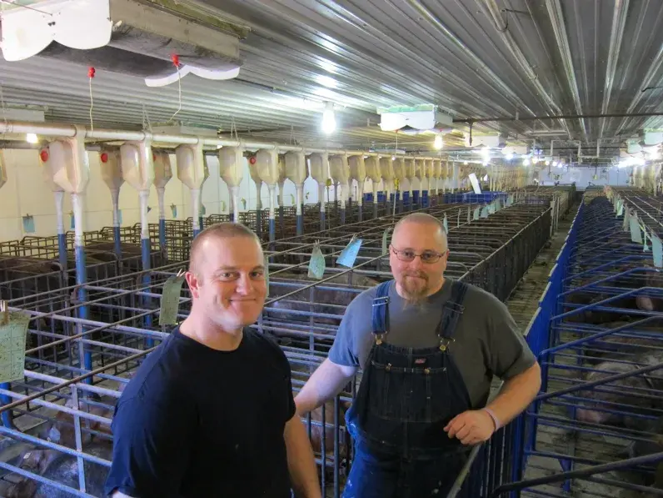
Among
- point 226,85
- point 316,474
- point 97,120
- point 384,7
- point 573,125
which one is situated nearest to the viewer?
point 316,474

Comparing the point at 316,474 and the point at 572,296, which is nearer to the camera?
the point at 316,474

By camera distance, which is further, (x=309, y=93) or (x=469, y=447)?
(x=309, y=93)

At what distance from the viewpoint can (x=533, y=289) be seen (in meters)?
12.6

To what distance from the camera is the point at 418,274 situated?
2.50 metres

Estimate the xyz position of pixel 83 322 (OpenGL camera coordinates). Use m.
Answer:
(-2.11, -0.62, -4.45)

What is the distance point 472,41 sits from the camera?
5405 millimetres

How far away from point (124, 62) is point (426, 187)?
71.5 feet

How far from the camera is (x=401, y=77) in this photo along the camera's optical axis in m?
6.87

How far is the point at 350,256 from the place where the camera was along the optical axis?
18.2 ft

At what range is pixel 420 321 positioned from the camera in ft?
8.19

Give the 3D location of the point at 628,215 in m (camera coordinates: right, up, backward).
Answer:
(6.34, 0.71, -11.18)

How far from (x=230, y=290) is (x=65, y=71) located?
548cm

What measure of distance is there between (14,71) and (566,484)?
7.29m

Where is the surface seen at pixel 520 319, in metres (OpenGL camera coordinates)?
(3.62, -1.36, -10.04)

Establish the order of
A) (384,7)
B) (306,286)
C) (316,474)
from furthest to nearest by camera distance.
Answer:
(306,286), (384,7), (316,474)

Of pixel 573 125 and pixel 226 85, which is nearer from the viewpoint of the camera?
pixel 226 85

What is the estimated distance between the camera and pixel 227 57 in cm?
375

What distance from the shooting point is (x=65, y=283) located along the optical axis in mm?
8590

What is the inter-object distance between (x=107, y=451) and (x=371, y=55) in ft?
15.3

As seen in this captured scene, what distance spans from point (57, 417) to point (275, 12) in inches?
180

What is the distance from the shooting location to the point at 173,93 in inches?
309

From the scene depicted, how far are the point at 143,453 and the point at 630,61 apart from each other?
7293 mm
